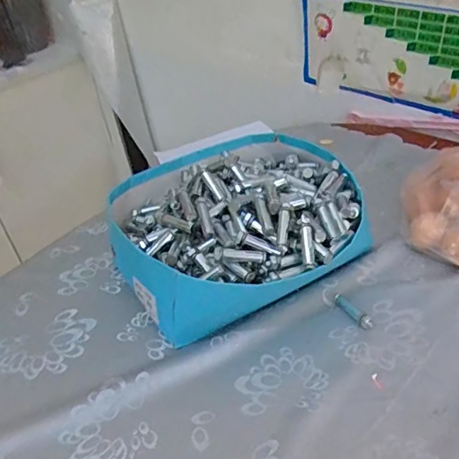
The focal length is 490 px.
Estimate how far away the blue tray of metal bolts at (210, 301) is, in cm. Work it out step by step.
Edge pixels: (122, 277), (345, 166)
True size ≈ 30.2 cm
Size in pixels = √((345 − 122)² + (277 − 166)²) = 249 px
Depth = focal length × true size / size in pixels = 490 × 30.2 / 249 = 59.4 cm
